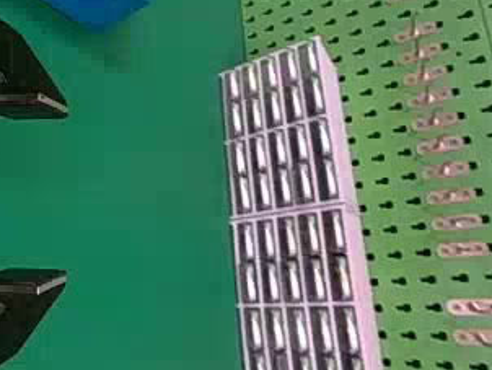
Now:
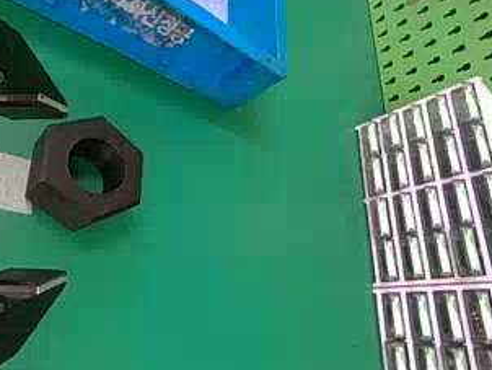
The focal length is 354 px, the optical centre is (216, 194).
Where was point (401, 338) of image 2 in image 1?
[251, 259]
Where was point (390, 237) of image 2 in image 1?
[245, 174]
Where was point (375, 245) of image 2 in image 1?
[233, 182]
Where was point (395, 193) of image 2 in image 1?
[250, 135]
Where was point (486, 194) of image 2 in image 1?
[318, 136]
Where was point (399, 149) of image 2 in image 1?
[256, 96]
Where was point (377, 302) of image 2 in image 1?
[233, 232]
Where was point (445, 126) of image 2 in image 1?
[292, 77]
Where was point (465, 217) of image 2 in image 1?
[302, 155]
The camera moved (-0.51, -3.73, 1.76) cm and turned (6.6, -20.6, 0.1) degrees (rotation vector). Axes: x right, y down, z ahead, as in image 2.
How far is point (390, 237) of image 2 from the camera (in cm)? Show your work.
In image 1: (245, 174)
Lens distortion: small
Without the rotation = (245, 174) rotated by (-6.6, 20.6, -0.1) degrees = (383, 215)
Shift in y = 215 - 237 = -22 px
Pixels from centre = 215 - 194 = 21 px
Depth = (focal length * move down - pixels from centre * move ahead) / shift = (354 * (-3.73) - 21 * 1.76) / (-22) = (-1320.42 - 36.96) / (-22) = -1357.38 / (-22) = 61.7 cm
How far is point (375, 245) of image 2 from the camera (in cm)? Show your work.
In image 1: (233, 182)
Lens distortion: small
Without the rotation = (233, 182) rotated by (-6.6, 20.6, -0.1) degrees = (369, 224)
Shift in y = 224 - 245 = -21 px
Pixels from centre = 224 - 194 = 30 px
Depth = (focal length * move down - pixels from centre * move ahead) / shift = (354 * (-3.73) - 30 * 1.76) / (-21) = (-1320.42 - 52.8) / (-21) = -1373.22 / (-21) = 65.4 cm
